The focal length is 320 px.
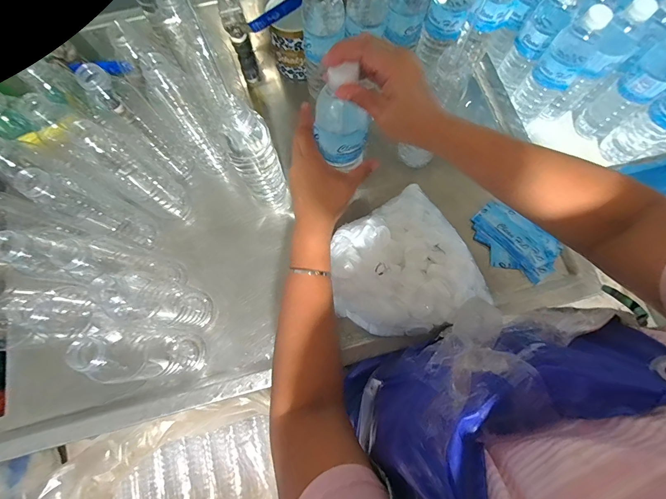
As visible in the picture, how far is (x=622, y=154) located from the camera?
0.584 meters

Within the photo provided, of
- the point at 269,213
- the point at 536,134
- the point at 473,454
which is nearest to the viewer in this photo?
the point at 473,454

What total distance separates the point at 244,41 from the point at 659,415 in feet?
2.076

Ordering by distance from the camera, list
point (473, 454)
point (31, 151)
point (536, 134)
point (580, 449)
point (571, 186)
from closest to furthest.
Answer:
point (580, 449) < point (473, 454) < point (571, 186) < point (31, 151) < point (536, 134)

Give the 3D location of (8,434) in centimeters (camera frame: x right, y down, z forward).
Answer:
(-46.3, 26.3, 46.0)

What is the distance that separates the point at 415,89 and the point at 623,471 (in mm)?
302

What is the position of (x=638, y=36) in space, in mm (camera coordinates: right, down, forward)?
(457, -319, 482)

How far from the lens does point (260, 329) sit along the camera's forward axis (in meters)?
0.497

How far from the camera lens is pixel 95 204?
472mm

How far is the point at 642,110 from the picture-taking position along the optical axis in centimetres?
53.4

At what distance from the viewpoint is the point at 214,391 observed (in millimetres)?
464

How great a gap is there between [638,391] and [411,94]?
0.276 m

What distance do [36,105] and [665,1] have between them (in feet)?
2.694

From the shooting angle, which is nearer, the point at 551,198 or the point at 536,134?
the point at 551,198

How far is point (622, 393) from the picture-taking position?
18.4 centimetres

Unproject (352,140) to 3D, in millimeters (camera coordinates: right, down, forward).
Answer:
(23, -129, 381)

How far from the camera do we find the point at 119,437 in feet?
2.127

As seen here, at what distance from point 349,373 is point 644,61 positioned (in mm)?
710

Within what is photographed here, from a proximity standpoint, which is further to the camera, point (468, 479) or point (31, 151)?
point (31, 151)

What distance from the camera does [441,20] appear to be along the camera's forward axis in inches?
18.64

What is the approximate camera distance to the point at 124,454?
64.9 centimetres

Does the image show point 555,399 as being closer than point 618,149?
Yes

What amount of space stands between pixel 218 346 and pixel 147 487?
23.97 inches
